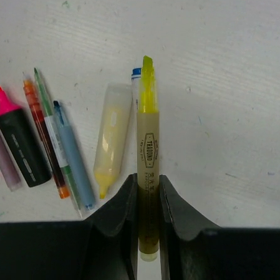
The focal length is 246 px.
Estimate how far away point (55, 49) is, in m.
0.220
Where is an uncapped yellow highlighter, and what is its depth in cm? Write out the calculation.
Pixel: (147, 124)
Opposite edges: (137, 158), (158, 158)
Size in the image = 158 - 137 = 21 px
True size ≈ 1.0 cm
Depth = focal length * true size / size in the image = 246 * 1.0 / 21 = 11.7 cm
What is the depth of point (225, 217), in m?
0.219
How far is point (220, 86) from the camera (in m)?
0.203
